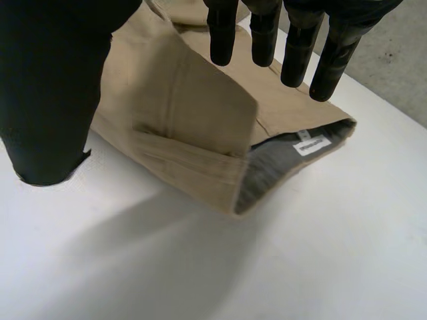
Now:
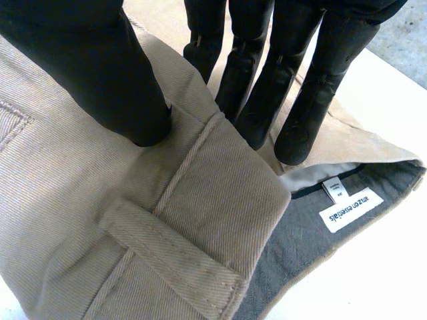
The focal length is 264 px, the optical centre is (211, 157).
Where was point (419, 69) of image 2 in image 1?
[401, 96]
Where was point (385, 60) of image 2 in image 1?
[369, 88]
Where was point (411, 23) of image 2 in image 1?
[390, 55]
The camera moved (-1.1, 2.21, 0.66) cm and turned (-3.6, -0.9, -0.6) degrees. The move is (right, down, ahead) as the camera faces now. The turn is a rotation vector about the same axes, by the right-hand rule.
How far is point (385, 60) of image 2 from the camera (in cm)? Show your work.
Same point in image 1: (369, 88)
Lens distortion: small
Without the rotation = (369, 88) rotated by (3.6, 0.9, 0.6) degrees = (379, 71)
Disparity in y = 71 - 60 = 11 px
Pixels from centre = 71 - 157 = -86 px
Depth = (focal length * move down - pixels from centre * move ahead) / disparity = (264 * 2.21 - (-86) * 0.66) / 11 = (583.44 - (-56.76)) / 11 = 640.2 / 11 = 58.2 cm
